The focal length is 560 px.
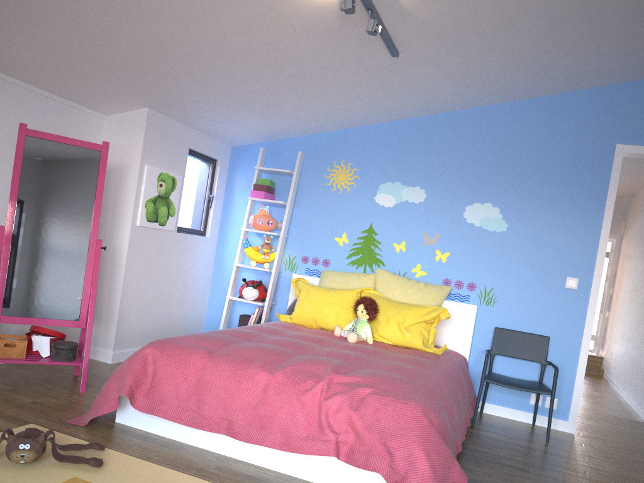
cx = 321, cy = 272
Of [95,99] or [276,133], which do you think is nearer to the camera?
[95,99]

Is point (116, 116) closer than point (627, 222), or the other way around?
point (116, 116)

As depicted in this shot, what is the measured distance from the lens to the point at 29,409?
2.84 metres

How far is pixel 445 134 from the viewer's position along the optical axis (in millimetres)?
4438

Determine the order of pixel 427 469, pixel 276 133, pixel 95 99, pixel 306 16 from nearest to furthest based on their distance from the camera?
pixel 427 469, pixel 306 16, pixel 95 99, pixel 276 133

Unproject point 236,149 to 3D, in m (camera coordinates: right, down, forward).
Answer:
(-0.77, -1.11, 5.06)

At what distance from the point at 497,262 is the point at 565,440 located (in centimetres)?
135

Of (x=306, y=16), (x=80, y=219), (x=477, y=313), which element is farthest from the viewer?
(x=477, y=313)

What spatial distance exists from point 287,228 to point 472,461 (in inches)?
96.3

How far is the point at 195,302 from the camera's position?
493 cm

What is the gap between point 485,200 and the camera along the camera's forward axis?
4325 mm

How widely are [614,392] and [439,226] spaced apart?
5.11 m

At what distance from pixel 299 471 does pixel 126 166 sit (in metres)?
2.57

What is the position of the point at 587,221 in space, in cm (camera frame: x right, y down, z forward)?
(194, -37, 408)

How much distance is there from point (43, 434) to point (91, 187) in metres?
1.50

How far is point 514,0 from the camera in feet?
9.07

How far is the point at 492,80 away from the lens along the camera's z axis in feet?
12.5

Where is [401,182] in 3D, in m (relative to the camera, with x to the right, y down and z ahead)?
(0.65, -0.74, 4.55)

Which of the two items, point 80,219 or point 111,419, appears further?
point 80,219

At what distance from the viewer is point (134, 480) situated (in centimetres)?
222

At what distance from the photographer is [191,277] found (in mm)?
4804

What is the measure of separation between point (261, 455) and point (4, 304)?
68.8 inches

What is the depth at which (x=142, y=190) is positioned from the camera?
4.01 metres
